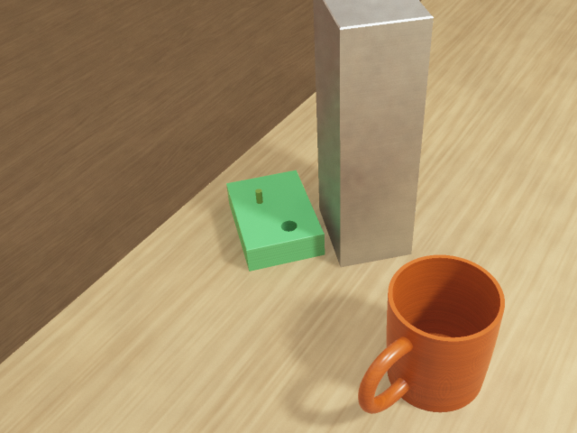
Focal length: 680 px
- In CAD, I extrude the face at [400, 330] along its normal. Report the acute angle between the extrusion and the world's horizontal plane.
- 0 degrees.
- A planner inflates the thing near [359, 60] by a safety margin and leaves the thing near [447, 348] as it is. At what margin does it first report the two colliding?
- 3 inches.
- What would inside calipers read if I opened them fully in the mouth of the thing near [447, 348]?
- 3 inches.
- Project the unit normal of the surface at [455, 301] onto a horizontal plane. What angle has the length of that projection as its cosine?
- 2 degrees.
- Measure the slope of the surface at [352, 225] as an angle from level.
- 90 degrees.
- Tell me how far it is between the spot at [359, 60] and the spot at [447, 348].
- 7 inches.
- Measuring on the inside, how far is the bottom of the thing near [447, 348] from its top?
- 3 inches.
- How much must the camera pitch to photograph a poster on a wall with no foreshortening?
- 41 degrees.
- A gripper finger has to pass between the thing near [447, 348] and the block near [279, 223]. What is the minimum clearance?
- 4 inches.
